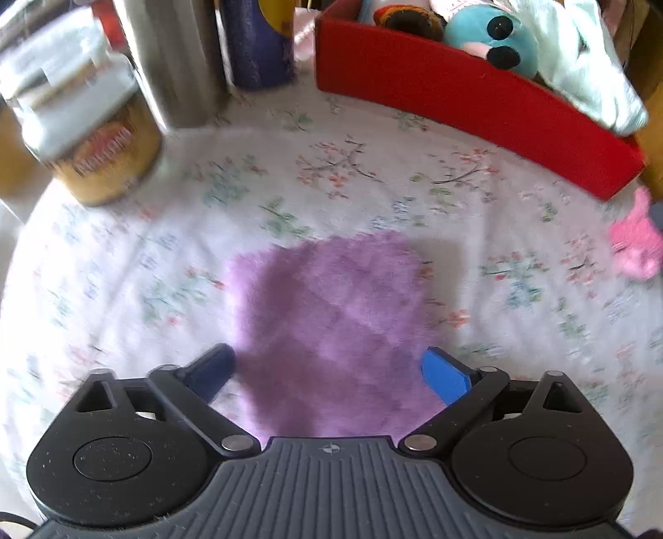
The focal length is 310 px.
What's the straight distance from the surface at (x=524, y=362) over to the surface at (x=86, y=184)? [centimeters] Roughly is fine. Tell me briefly.
26 centimetres or so.
What's the straight distance from the surface at (x=264, y=306) over to the surface at (x=520, y=189)? [centimeters] Roughly is fine. Tell me briefly.
19 centimetres or so.
What's the straight distance from the surface at (x=489, y=325) over to the surface at (x=315, y=188)? [centimeters] Roughly is fine. Tell me briefly.
13 centimetres or so.
Let me know the depth of the surface at (x=322, y=349). [centimeters] Roughly is fine. Tell me briefly.
The camera is 14 centimetres from the surface at (x=322, y=349).
which one closer to camera, the surface at (x=520, y=189) or the surface at (x=489, y=325)? Tell me briefly.
The surface at (x=489, y=325) is nearer.
So how far away from us is the surface at (x=264, y=306) in this picture? [centimeters] Roughly is fine. Tell me briefly.
Roughly 15 centimetres.
